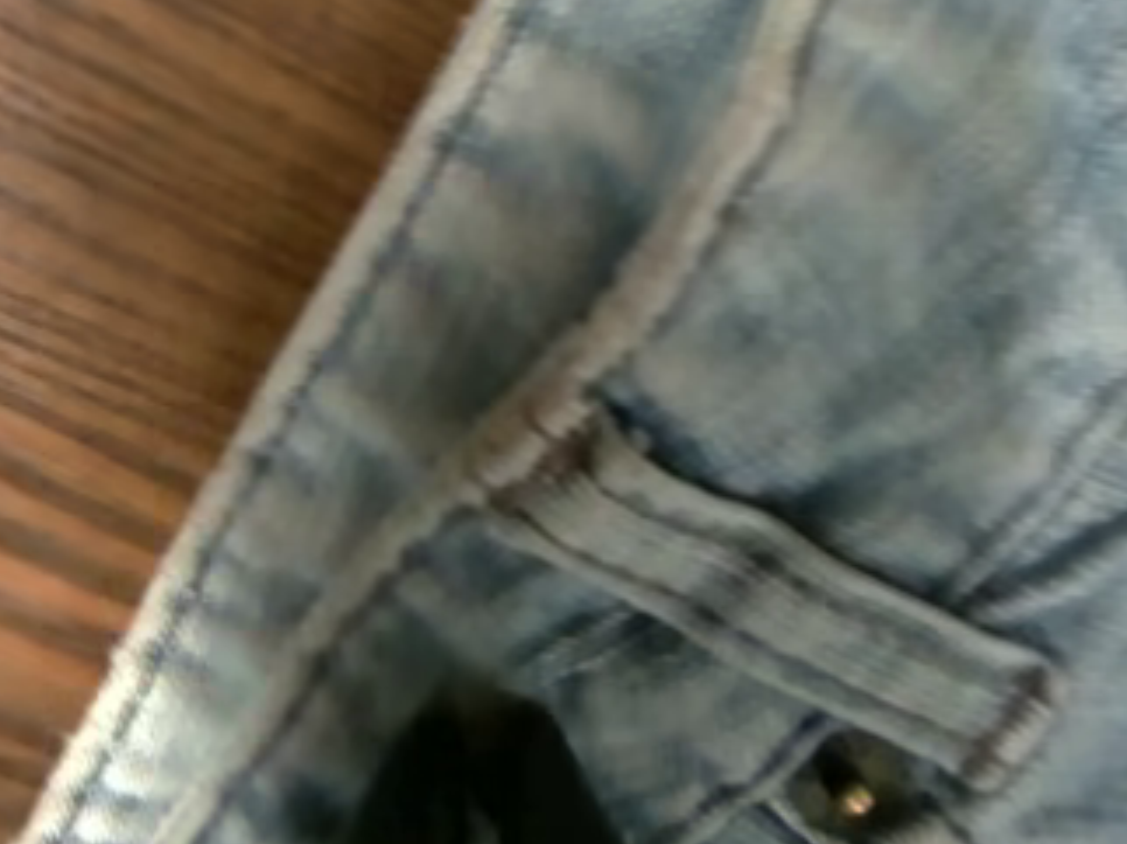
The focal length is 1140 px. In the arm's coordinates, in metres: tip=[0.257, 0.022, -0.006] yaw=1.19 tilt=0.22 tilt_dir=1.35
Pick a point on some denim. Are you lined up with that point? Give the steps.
Denim: pixel (946, 365)
Spot straight below the gripper: (466, 713)
Error right in the picture: about 0.040 m
Error up in the picture: about 0.032 m
Picture right, in the arm's axes = (cos(yaw), sin(yaw)) = (cos(1.19), sin(1.19)) = (0.372, 0.928)
Picture up, in the arm's axes = (-sin(yaw), cos(yaw)) = (-0.928, 0.372)
Move = error right * picture right + error up * picture up = 0.040 * (0.372, 0.928) + 0.032 * (-0.928, 0.372) = (-0.015, 0.049) m
Target = tip + move = (0.257, 0.022) + (-0.015, 0.049) = (0.242, 0.071) m
Length of the move = sqrt((-0.015)^2 + 0.049^2) = 0.051 m
Lined up (within 0.02 m)? 0.051 >= 0.02, so no
